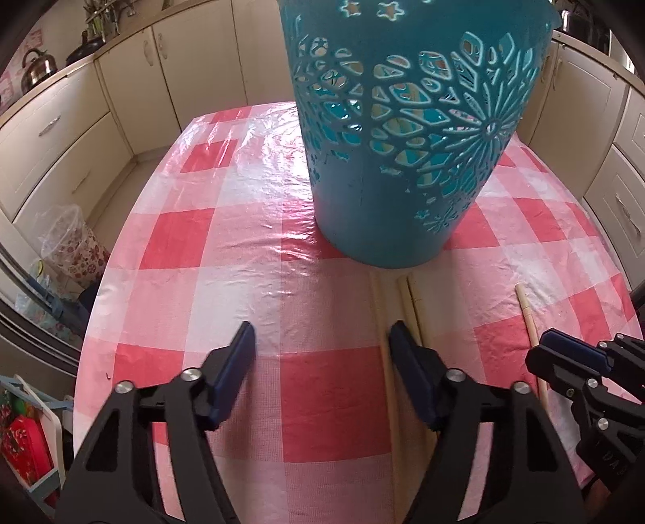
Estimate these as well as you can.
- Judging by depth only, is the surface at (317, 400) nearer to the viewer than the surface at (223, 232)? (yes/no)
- Yes.
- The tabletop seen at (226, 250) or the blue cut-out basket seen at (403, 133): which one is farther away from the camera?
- The farther one is the tabletop.
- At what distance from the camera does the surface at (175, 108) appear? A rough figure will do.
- The surface at (175, 108) sits about 853mm away.
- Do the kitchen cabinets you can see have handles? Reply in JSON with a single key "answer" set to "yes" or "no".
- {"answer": "yes"}
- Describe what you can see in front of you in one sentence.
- A teal basket with a cut-out floral pattern and a few thin wooden sticks are on a table with a red and white checked cover, in a kitchen with cream cabinets, with black gripper jaws in the foreground.
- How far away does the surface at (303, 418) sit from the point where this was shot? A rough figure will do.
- It's roughly 100mm from the lens.
